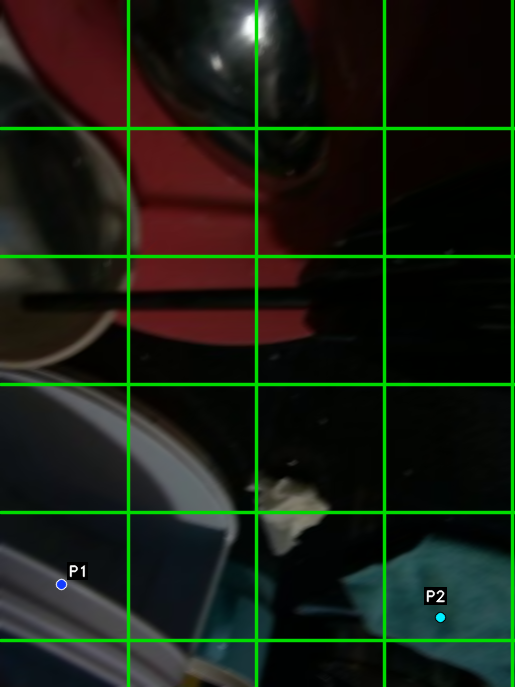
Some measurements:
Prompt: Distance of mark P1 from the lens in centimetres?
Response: ~17.4 cm

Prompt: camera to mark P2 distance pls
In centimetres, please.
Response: ~29.7 cm

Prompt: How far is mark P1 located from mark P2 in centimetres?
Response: ~25.5 cm

